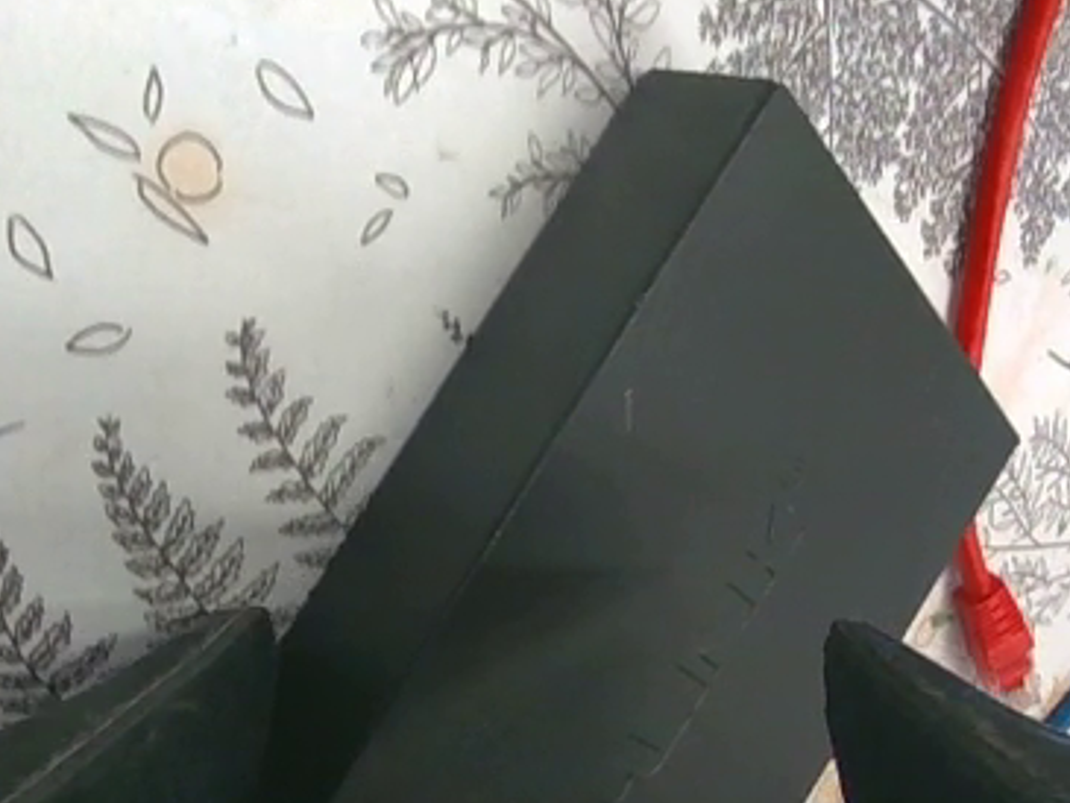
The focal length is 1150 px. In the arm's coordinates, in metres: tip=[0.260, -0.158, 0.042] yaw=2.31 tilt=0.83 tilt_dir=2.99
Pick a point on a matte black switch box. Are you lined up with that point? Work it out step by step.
Matte black switch box: pixel (710, 441)
Where the gripper would land if lowered straight down: (542, 640)
Offset right in the picture ≈ 0.028 m
Offset up in the picture ≈ 0.022 m
Picture right, in the arm's axes = (cos(yaw), sin(yaw)) = (cos(2.31), sin(2.31)) = (-0.674, 0.739)
Picture up, in the arm's axes = (-sin(yaw), cos(yaw)) = (-0.739, -0.674)
Move = offset right · picture right + offset up · picture up = 0.028 · (-0.674, 0.739) + 0.022 · (-0.739, -0.674) = (-0.035, 0.006) m
New position = tip + move = (0.260, -0.158) + (-0.035, 0.006) = (0.225, -0.152) m
Length of the move = √((-0.035)² + 0.006²) = 0.036 m
Lined up (within 0.02 m)? 0.036 ≥ 0.02, so no
